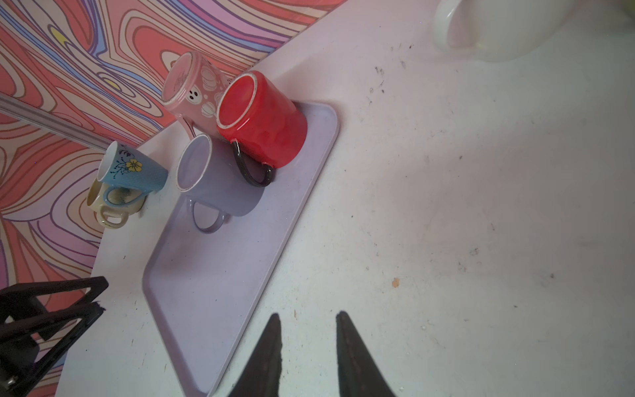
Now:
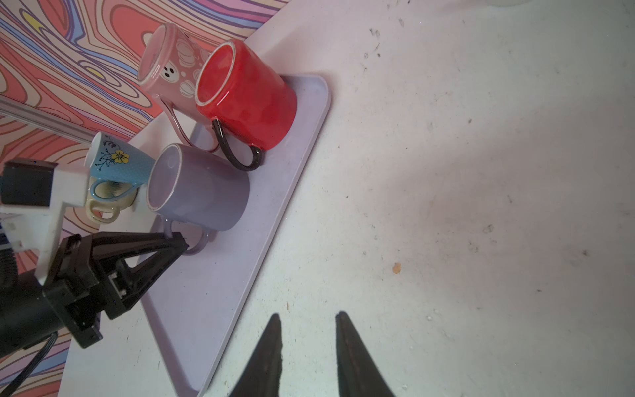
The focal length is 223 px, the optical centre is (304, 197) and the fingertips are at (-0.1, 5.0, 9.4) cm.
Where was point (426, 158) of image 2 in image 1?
[422, 187]
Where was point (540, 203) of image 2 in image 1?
[517, 232]
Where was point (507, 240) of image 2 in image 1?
[490, 261]
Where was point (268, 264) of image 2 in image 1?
[277, 275]
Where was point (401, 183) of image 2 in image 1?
[401, 207]
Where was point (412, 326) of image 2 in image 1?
[408, 335]
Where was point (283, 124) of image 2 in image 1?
[295, 145]
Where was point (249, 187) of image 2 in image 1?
[260, 199]
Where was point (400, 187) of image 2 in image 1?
[399, 211]
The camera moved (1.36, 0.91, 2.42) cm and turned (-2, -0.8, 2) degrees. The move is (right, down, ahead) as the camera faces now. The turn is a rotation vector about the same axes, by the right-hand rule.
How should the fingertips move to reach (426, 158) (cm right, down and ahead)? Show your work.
Same point in image 1: (422, 187)
Lens distortion: small, but non-square pixels can throw off triangulation
Estimated depth ≈ 17.6 cm
Right of the camera ≈ 9.6 cm
Down from the camera ≈ -2.9 cm
From the fingertips = (right, down, depth) - fingertips = (9.6, -2.9, 17.6) - (-0.1, 5.0, 9.4) = (9.7, -7.9, 8.2) cm
Would the fingertips close on that exact spot? no
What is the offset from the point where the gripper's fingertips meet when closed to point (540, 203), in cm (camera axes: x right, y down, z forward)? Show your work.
Same point in image 1: (517, 232)
Lens distortion: small
Corrected for the turn = (517, 232) rotated by (2, 0.8, -2) degrees = (523, 217)
Shift in x = 523 - 540 = -17 px
Pixels from centre = 523 - 304 = 219 px
Depth = (focal length × move right - pixels from centre × move ahead) / shift = (223 × 1.36 - 219 × 2.42) / (-17) = (303.28 - 529.98) / (-17) = -226.7 / (-17) = 13.3 cm
Right of the camera = (x - centre x) × depth / focal length = (540 - 304) × 13.3 / 223 = 14.1 cm
Down from the camera = (y - centre y) × depth / focal length = (203 - 197) × 13.3 / 223 = 0.4 cm
From the fingertips = (right, down, depth) - fingertips = (14.1, 0.4, 13.3) - (-0.1, 5.0, 9.4) = (14.2, -4.6, 3.9) cm
Would the fingertips close on that exact spot? no
